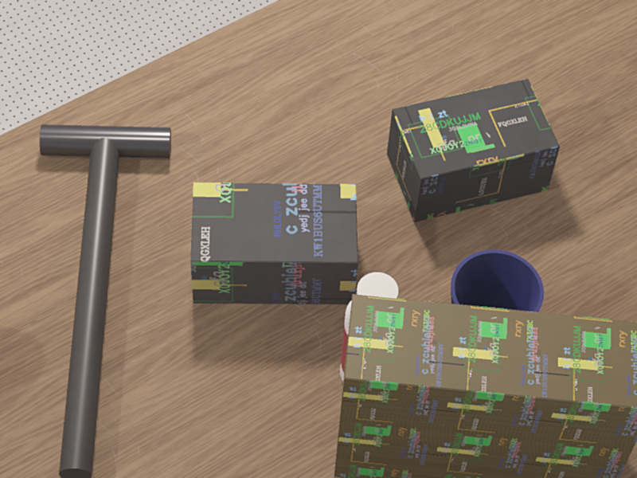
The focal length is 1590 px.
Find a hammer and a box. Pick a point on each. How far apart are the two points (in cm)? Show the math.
Hammer: at (94, 268), depth: about 128.6 cm
Box: at (471, 150), depth: about 131.2 cm
Gap across the image: about 32.2 cm
Depth gap = 131.2 - 128.6 = 2.6 cm
Total distance = sqrt(gap across the image^2 + depth gap^2) = sqrt(32.2^2 + 2.6^2) = 32.3 cm
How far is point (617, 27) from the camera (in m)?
1.474
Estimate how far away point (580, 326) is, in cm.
111.4
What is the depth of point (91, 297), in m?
1.272
